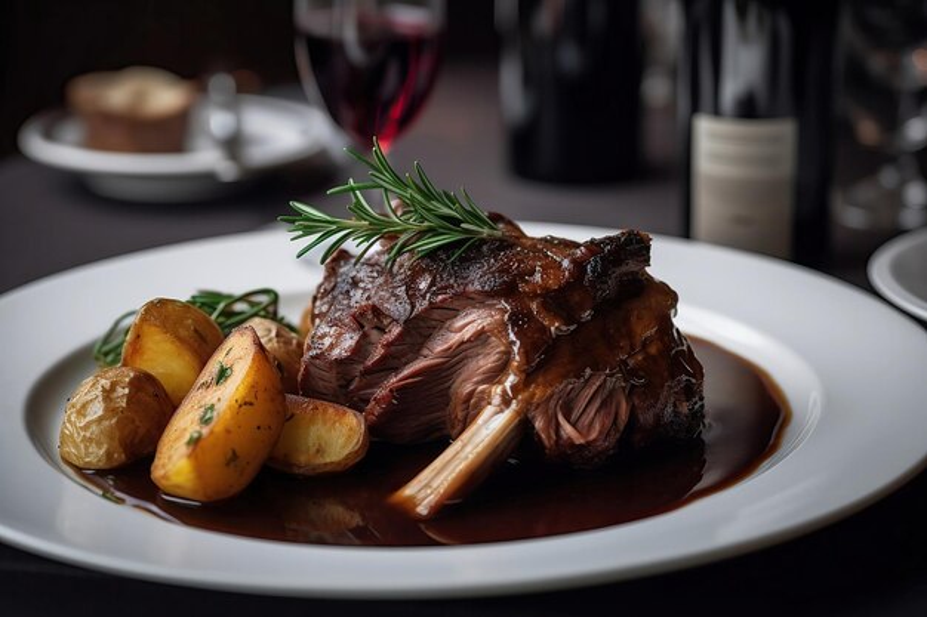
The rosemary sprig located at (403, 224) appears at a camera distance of 678 mm.
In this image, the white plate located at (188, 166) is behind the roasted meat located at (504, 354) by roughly 324 mm.
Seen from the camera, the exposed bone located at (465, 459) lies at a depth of 625 mm.
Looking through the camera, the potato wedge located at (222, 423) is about 614 mm away.
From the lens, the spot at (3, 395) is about 691 mm away.
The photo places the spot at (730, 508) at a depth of 586 mm.
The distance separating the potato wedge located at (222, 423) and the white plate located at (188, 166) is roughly 371 mm.
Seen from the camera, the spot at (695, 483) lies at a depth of 636 mm.
